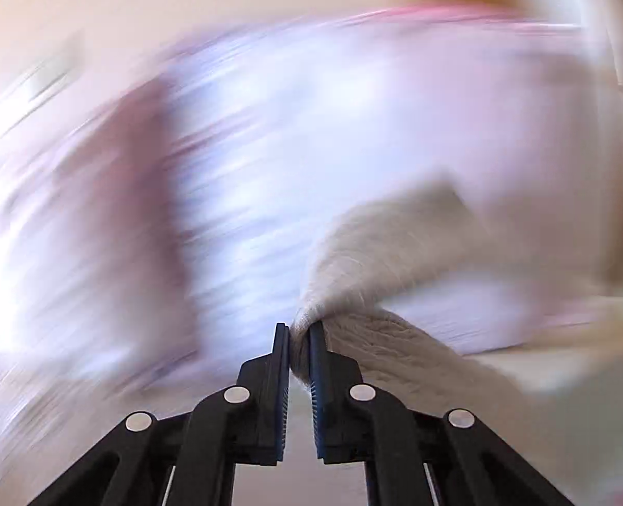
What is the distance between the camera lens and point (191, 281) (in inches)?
13.56

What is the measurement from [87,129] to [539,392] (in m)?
0.51

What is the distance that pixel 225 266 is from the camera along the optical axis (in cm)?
31.6

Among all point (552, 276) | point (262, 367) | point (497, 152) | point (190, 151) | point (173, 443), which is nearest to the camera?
point (173, 443)

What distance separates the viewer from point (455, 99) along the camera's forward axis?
0.711 ft

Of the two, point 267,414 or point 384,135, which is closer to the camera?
point 267,414

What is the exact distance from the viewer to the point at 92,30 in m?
0.31

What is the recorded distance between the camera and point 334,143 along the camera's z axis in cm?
24.7

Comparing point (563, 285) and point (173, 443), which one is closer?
point (173, 443)

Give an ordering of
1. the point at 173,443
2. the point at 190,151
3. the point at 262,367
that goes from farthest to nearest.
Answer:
1. the point at 190,151
2. the point at 262,367
3. the point at 173,443

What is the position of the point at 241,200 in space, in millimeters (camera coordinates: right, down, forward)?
(-63, -48, 282)

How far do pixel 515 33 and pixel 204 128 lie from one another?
0.33 m

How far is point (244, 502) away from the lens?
0.19 m

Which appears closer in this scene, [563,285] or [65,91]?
[563,285]

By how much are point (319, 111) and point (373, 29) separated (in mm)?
93

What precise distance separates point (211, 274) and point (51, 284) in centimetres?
21.3

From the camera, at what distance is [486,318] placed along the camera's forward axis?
27.5 centimetres

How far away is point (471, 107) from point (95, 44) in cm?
50.5

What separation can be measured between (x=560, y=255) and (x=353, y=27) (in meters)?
0.29

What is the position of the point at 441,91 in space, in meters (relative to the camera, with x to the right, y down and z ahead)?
(0.106, -0.130, 0.218)

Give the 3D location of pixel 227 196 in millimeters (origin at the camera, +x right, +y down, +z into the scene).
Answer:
(-78, -53, 287)

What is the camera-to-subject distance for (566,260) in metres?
0.24

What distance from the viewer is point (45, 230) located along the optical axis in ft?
0.89
